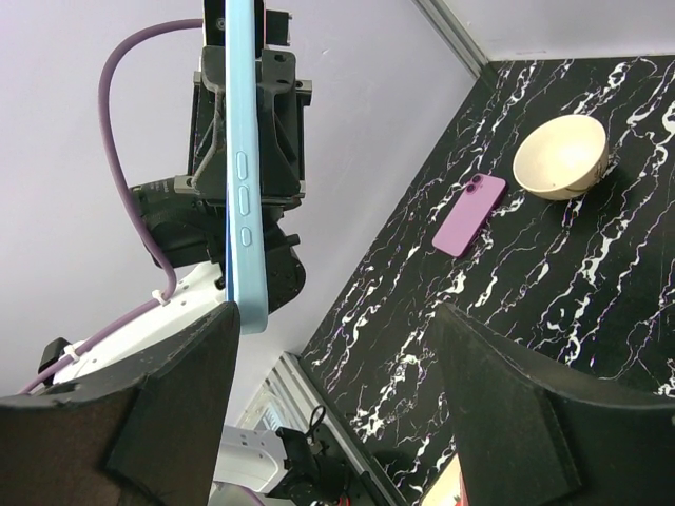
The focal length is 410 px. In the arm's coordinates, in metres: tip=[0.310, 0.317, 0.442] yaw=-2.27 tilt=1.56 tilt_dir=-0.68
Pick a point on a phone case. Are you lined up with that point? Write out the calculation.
Phone case: at (245, 248)
Spot straight below the gripper: (657, 479)
Offset right in the image ≈ -0.015 m
Offset up in the image ≈ 0.020 m
Image right, in the arm's axes = (cos(yaw), sin(yaw)) = (cos(-2.27), sin(-2.27)) = (-0.644, -0.765)
Image up, in the arm's axes = (-sin(yaw), cos(yaw)) = (0.765, -0.644)
Move = offset right · image right + offset up · image up = -0.015 · (-0.644, -0.765) + 0.020 · (0.765, -0.644) = (0.025, -0.001) m
Goal = tip + move = (0.310, 0.317) + (0.025, -0.001) = (0.335, 0.316) m
Distance to move = √(0.025² + (-0.001)²) = 0.025 m
Lined up (within 0.02 m)? 0.025 ≥ 0.02, so no
